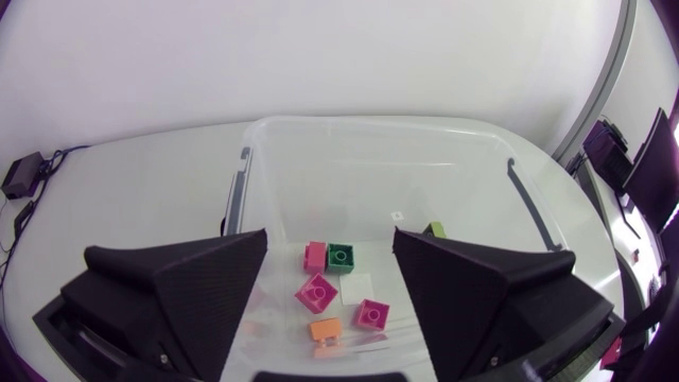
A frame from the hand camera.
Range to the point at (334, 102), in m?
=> Somewhere near 0.511 m.
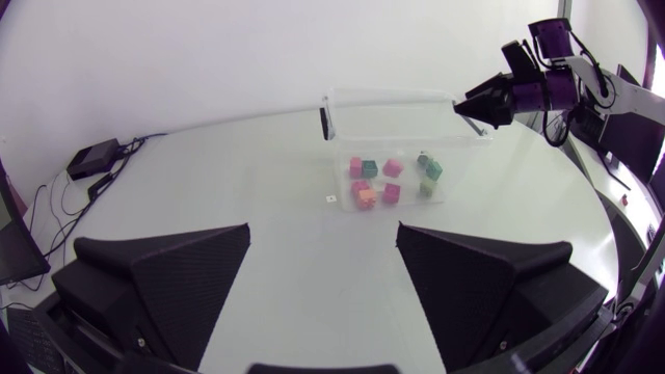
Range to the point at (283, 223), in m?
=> Somewhere near 0.415 m.
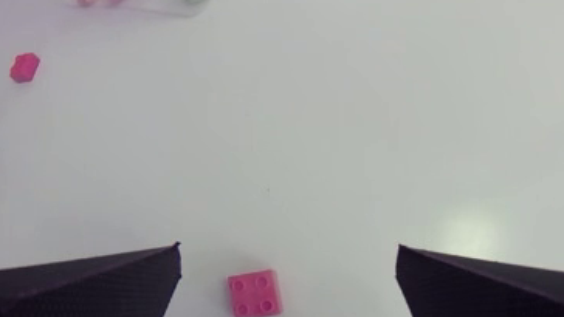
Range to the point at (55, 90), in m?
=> Somewhere near 0.337 m.
